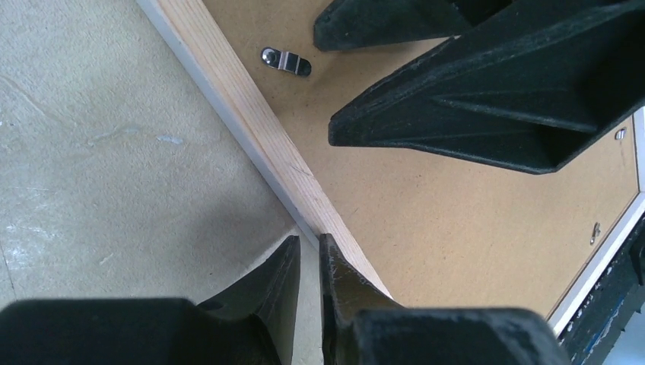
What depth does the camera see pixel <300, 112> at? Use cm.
14.5 cm
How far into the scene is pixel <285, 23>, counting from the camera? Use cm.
13.5 cm
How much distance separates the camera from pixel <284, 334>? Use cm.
8.8 cm
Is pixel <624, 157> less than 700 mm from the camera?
yes
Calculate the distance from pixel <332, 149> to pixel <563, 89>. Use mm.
91 mm
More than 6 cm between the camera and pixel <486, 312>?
no
